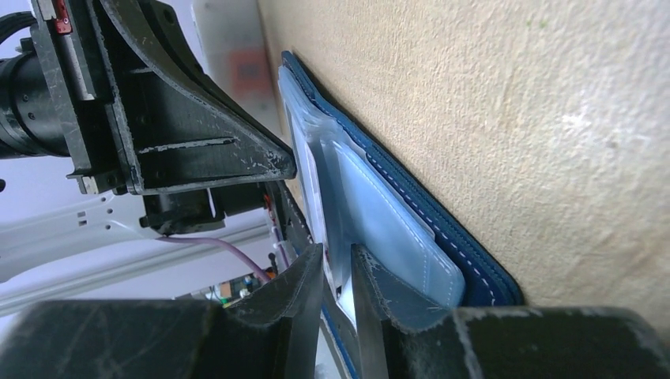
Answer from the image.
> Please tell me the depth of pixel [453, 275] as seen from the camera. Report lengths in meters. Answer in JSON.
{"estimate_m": 0.076}
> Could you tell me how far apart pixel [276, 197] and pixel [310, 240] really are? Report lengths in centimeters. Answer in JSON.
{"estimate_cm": 12.7}
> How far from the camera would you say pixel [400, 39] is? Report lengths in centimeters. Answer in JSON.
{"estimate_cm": 7.5}
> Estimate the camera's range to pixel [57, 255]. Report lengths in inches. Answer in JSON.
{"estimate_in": 15.4}
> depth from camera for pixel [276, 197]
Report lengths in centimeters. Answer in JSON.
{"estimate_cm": 39.1}
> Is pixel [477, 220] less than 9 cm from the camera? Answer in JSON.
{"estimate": true}
